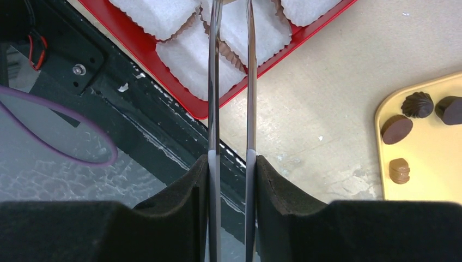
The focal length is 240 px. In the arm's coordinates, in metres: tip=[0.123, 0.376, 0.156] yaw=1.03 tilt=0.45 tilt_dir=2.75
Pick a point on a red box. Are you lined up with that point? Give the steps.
Red box: pixel (138, 42)
Spot straight below the gripper: (242, 94)
Error right in the picture ≈ -0.101 m
Error up in the picture ≈ 0.061 m
Picture right, in the arm's axes = (cos(yaw), sin(yaw)) = (cos(1.03), sin(1.03)) = (0.515, 0.857)
Picture up, in the arm's axes = (-sin(yaw), cos(yaw)) = (-0.857, 0.515)
Move = error right × picture right + error up × picture up = -0.101 × (0.515, 0.857) + 0.061 × (-0.857, 0.515) = (-0.104, -0.055) m
Target = tip + move = (0.123, 0.376) + (-0.104, -0.055) = (0.019, 0.321) m
Length of the move = √((-0.104)² + (-0.055)²) = 0.118 m
Lined up (within 0.02 m)? 0.118 ≥ 0.02, so no
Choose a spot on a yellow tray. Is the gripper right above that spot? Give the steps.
Yellow tray: pixel (429, 148)
Spot straight below the gripper: (242, 94)
Error right in the picture ≈ 0.234 m
Error up in the picture ≈ -0.062 m
Picture right, in the arm's axes = (cos(yaw), sin(yaw)) = (cos(1.03), sin(1.03)) = (0.515, 0.857)
Picture up, in the arm's axes = (-sin(yaw), cos(yaw)) = (-0.857, 0.515)
Move = error right × picture right + error up × picture up = 0.234 × (0.515, 0.857) + (-0.062) × (-0.857, 0.515) = (0.174, 0.169) m
Target = tip + move = (0.123, 0.376) + (0.174, 0.169) = (0.297, 0.545) m
Length of the move = √(0.174² + 0.169²) = 0.243 m
Lined up (within 0.02 m)? 0.243 ≥ 0.02, so no
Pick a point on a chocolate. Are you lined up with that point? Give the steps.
Chocolate: pixel (418, 103)
Spot straight below the gripper: (242, 94)
Error right in the picture ≈ 0.190 m
Error up in the picture ≈ 0.000 m
Picture right, in the arm's axes = (cos(yaw), sin(yaw)) = (cos(1.03), sin(1.03)) = (0.515, 0.857)
Picture up, in the arm's axes = (-sin(yaw), cos(yaw)) = (-0.857, 0.515)
Move = error right × picture right + error up × picture up = 0.190 × (0.515, 0.857) + 0.000 × (-0.857, 0.515) = (0.098, 0.163) m
Target = tip + move = (0.123, 0.376) + (0.098, 0.163) = (0.221, 0.539) m
Length of the move = √(0.098² + 0.163²) = 0.190 m
Lined up (within 0.02 m)? 0.190 ≥ 0.02, so no
